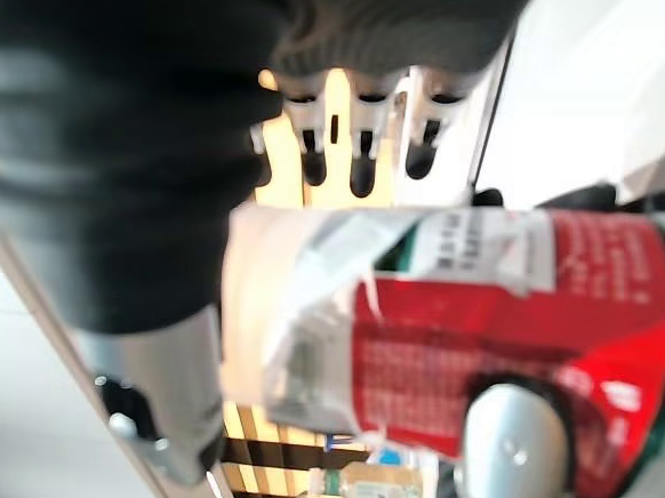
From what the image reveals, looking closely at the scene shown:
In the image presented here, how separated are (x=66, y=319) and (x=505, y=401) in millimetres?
89

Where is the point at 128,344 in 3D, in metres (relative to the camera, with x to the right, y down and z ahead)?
(-0.040, 0.019, 0.068)

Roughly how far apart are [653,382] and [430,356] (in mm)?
41

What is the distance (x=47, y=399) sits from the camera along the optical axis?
0.76 m

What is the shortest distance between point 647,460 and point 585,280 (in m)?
0.04

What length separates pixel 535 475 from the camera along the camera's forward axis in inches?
2.75

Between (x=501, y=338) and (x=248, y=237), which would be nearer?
(x=501, y=338)

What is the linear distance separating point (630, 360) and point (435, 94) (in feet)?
0.28

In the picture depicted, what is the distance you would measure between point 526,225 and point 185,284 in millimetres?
78

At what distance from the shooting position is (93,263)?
59mm

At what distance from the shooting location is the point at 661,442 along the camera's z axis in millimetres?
70

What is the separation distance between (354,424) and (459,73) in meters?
0.10

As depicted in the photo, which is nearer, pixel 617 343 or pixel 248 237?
pixel 617 343

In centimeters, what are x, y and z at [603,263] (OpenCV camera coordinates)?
(5.9, 0.3, 8.2)

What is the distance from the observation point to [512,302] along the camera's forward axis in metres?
0.08

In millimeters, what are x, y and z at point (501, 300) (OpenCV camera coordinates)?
(36, 11, 80)

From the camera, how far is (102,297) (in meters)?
0.06

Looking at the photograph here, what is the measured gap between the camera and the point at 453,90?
113mm

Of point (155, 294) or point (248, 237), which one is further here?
point (248, 237)

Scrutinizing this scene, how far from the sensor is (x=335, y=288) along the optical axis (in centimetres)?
8.9

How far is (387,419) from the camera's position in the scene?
0.09 meters
